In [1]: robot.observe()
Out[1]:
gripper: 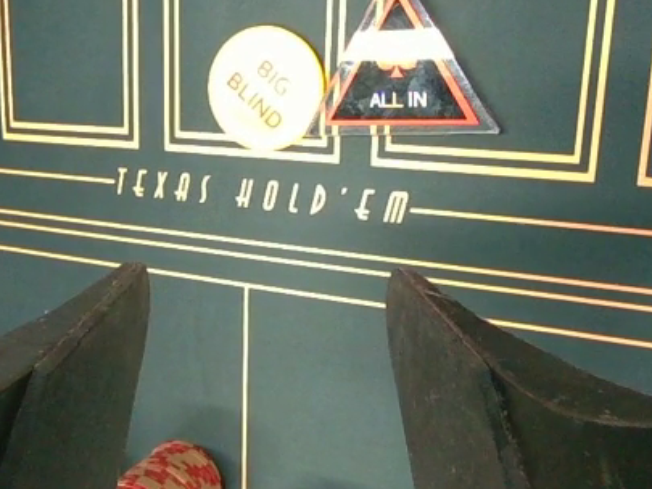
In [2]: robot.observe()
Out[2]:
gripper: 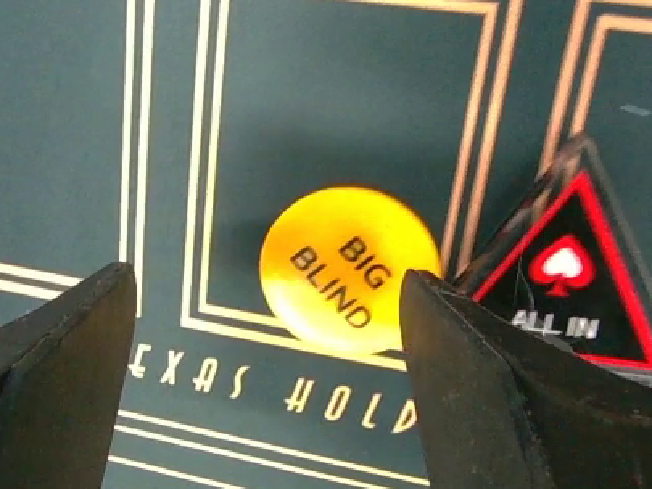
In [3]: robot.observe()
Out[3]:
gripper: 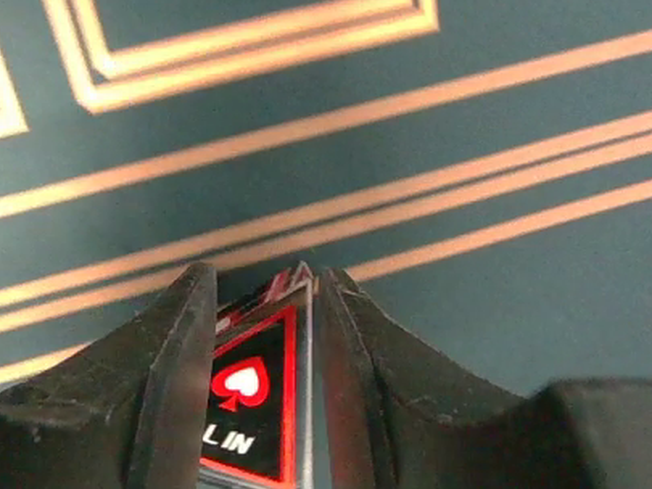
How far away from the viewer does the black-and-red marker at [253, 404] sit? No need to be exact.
14cm
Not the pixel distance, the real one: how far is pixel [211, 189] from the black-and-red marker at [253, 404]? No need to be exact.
5cm
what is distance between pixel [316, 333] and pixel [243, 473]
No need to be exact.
4cm
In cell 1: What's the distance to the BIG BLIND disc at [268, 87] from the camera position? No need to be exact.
25cm
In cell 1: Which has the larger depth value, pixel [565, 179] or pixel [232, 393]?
pixel [232, 393]
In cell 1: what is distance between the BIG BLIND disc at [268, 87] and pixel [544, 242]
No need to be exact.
12cm
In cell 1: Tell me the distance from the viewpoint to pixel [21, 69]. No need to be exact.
28cm
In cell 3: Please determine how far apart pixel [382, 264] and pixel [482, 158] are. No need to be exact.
4cm
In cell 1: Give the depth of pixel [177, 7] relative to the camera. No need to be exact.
25cm
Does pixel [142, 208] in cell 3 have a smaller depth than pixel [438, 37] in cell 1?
yes
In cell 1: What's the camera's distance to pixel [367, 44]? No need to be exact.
23cm
